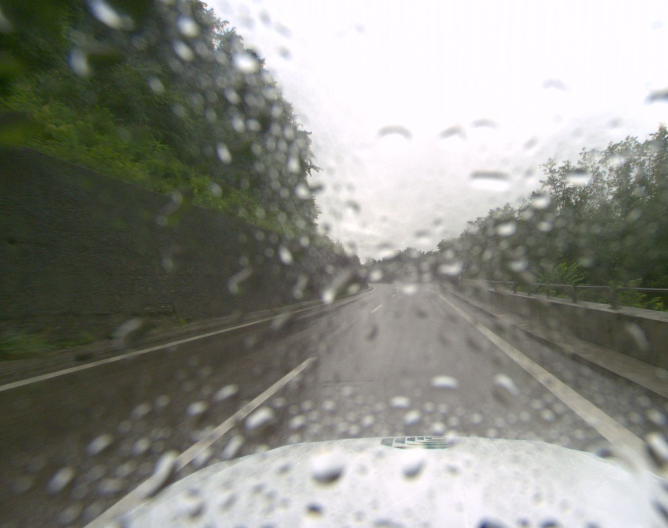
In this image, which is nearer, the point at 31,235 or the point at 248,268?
the point at 31,235

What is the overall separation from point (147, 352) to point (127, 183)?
7.08 m

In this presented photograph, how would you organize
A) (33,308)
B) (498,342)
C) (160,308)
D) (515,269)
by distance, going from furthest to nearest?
(515,269) > (160,308) > (33,308) > (498,342)

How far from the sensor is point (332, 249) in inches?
1917

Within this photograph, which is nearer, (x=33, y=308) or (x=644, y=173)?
(x=33, y=308)

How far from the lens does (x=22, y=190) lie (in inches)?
432

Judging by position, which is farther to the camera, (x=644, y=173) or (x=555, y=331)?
(x=644, y=173)

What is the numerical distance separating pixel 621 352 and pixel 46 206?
1268 cm

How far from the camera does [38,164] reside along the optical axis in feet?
38.4

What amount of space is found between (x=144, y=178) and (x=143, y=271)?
494 cm

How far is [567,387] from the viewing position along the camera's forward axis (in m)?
5.22

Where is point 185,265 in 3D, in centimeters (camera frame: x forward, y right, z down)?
(1647, -507, 8)

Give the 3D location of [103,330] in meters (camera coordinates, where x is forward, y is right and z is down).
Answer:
(11.63, -5.44, 1.63)

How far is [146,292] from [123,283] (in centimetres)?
96

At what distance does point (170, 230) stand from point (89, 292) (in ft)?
16.6

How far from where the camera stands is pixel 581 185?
5022cm

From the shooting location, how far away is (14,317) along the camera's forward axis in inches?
375

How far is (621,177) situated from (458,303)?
23.4 m

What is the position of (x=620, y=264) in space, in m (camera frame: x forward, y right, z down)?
(21.48, 16.16, 0.01)

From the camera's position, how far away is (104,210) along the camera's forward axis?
44.5 feet

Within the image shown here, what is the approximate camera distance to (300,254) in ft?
110

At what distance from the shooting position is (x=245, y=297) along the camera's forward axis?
66.8ft

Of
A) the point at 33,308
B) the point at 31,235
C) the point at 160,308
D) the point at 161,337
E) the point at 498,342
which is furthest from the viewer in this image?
the point at 160,308
